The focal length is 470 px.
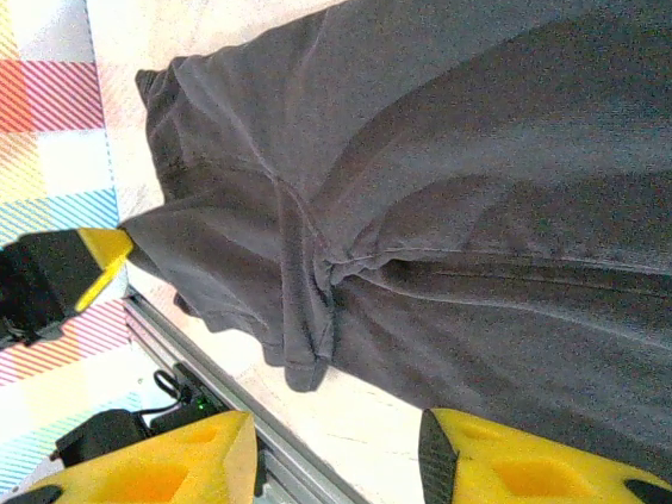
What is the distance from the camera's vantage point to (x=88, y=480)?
0.064 metres

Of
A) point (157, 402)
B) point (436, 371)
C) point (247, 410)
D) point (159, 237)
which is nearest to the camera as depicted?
point (436, 371)

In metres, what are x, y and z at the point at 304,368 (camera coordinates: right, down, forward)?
(-0.022, 0.080, 0.320)

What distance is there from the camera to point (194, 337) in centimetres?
52.6

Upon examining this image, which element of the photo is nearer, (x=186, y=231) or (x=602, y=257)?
(x=602, y=257)

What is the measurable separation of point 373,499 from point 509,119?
269 millimetres

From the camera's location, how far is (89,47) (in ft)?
2.055

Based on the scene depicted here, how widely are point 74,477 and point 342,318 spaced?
24.6cm

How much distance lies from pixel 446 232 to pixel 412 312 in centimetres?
5.3

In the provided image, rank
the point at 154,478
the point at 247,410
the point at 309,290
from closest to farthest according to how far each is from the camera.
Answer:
the point at 154,478 < the point at 309,290 < the point at 247,410

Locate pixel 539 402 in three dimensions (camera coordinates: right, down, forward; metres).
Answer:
(0.092, 0.068, 0.210)

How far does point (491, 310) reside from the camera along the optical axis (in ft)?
0.720

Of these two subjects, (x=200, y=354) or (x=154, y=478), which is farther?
(x=200, y=354)

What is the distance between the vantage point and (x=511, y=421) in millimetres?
222

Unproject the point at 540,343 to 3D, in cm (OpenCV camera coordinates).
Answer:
(8.9, 4.0, 20.4)

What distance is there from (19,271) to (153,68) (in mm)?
247

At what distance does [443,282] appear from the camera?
22.9cm

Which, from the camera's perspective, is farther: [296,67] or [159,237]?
[159,237]

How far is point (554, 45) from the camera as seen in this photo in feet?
0.571

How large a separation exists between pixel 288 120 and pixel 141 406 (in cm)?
69.3

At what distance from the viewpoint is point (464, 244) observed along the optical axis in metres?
0.221

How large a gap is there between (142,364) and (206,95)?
1.744 feet

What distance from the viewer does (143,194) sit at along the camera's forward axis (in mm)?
556
